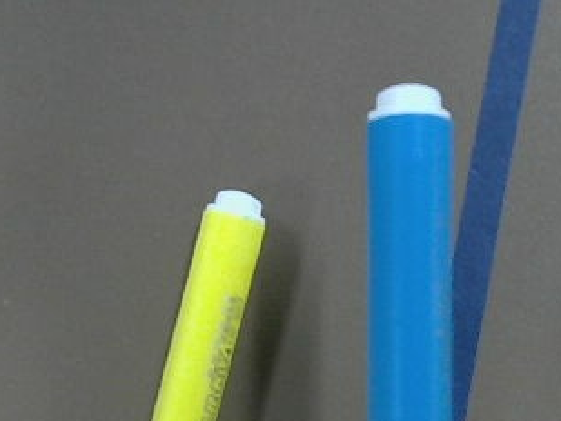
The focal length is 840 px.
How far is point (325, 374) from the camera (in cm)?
21.4
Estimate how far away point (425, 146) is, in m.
0.135
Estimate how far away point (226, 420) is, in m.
0.215
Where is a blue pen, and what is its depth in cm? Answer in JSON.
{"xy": [407, 131], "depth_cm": 13.4}
